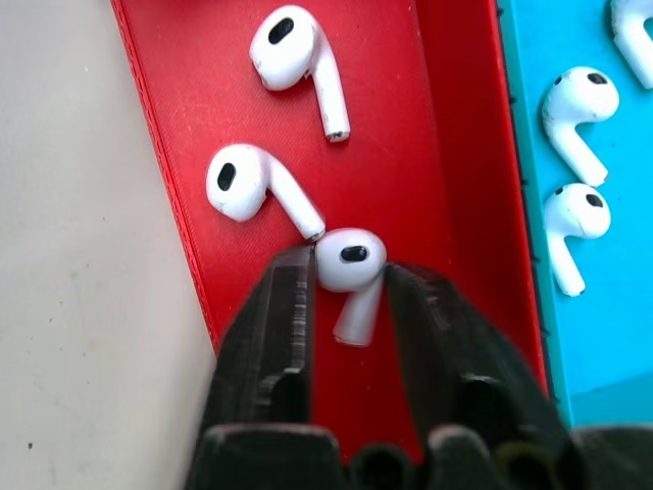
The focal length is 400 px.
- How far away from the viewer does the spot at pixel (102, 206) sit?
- Approximately 9.8 centimetres.
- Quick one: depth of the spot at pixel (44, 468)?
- Approximately 10.6 centimetres.
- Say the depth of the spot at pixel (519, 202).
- Approximately 7.8 centimetres.
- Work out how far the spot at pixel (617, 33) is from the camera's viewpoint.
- Approximately 10.3 centimetres.
